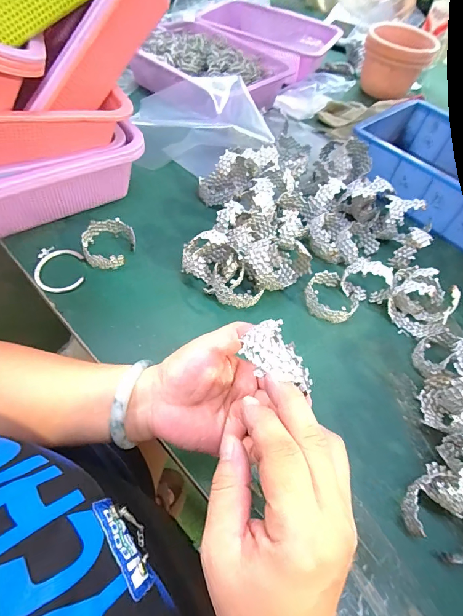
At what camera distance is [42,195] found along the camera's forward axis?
390 mm

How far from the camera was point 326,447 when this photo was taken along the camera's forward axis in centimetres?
17.4

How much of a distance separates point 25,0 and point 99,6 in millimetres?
67

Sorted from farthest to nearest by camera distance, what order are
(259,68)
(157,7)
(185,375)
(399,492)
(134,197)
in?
(259,68) > (134,197) > (157,7) > (399,492) > (185,375)

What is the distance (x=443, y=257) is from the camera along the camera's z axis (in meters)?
0.51

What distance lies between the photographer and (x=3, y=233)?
1.351 ft

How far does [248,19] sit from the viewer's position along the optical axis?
0.84m

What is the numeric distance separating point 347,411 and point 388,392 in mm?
55

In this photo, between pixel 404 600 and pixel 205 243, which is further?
pixel 205 243

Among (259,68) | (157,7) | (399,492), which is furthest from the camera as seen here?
(259,68)

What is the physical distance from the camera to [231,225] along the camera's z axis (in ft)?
1.38

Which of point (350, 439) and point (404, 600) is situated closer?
point (404, 600)

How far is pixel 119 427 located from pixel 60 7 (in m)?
0.37

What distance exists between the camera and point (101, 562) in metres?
0.17

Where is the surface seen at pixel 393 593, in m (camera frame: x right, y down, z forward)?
(0.124, 0.218, 0.262)

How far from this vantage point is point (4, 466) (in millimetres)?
177

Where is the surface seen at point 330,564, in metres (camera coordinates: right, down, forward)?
(0.042, 0.109, 0.146)

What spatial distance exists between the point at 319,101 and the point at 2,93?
2.037ft

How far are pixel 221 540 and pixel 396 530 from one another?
20.4cm

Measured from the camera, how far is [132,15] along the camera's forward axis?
355 millimetres

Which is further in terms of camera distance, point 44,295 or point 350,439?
point 44,295

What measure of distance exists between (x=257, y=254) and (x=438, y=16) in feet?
2.65

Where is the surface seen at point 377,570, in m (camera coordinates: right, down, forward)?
(0.114, 0.205, 0.267)
